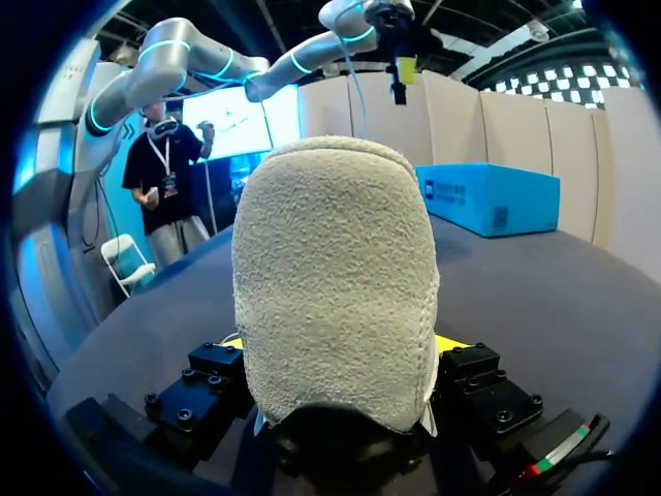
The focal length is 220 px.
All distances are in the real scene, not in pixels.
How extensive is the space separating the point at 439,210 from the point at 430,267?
52.5 cm

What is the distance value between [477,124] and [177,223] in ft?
8.595

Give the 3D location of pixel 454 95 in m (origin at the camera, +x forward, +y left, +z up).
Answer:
(1.449, -1.033, 1.498)

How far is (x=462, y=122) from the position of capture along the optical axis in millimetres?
1557

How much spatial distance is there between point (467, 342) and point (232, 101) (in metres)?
2.064

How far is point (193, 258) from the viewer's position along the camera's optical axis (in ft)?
1.248

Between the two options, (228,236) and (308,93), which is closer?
(228,236)

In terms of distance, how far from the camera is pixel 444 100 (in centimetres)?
144.3

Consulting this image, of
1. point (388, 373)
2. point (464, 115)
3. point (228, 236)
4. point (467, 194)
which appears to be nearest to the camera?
point (388, 373)

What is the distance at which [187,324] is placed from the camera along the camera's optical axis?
17.4 centimetres

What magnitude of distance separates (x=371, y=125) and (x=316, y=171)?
1.926 meters

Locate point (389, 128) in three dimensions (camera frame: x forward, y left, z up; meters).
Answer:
(1.611, -0.380, 1.075)

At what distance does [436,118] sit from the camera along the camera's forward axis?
1479 mm

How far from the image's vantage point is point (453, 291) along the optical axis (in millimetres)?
205

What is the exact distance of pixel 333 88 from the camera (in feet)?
5.122

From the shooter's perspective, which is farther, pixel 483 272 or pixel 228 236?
pixel 228 236

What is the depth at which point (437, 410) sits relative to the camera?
2.81 inches

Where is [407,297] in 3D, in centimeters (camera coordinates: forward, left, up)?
(6.1, -1.8, -1.2)

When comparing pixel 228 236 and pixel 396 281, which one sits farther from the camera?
pixel 228 236

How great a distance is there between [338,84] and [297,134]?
631 millimetres

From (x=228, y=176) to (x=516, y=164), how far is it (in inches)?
113.10

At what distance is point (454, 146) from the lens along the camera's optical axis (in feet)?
5.288

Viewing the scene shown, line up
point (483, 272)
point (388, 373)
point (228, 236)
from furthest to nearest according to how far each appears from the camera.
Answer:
point (228, 236) → point (483, 272) → point (388, 373)
